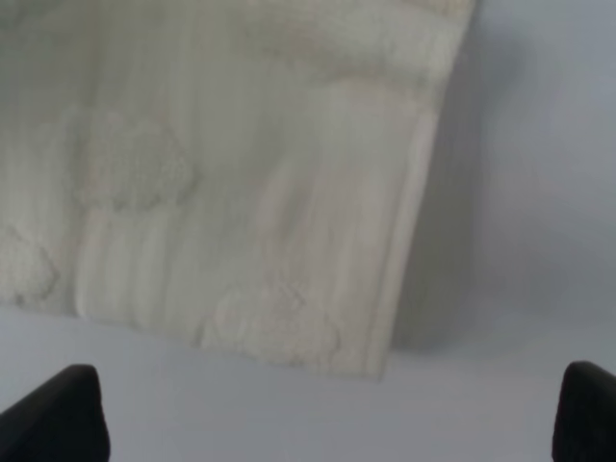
[INFO] the white towel located at 243,172 offset above or below gripper aim (wrist camera): Up: 24 millimetres.
[INFO] forward reach from the jaw tips to the white towel located at 243,172: 74 millimetres.
[INFO] the white towel located at 243,172 left-right offset from the gripper axis: Left: 24 millimetres.
